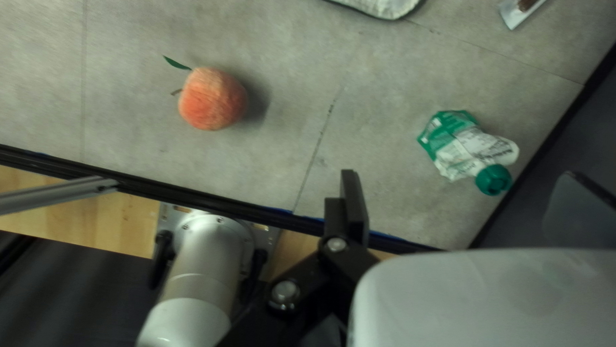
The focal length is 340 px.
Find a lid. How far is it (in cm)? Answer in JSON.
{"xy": [492, 180], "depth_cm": 33.2}
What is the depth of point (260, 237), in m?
0.554
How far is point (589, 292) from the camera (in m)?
0.071
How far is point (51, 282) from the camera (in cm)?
80.5
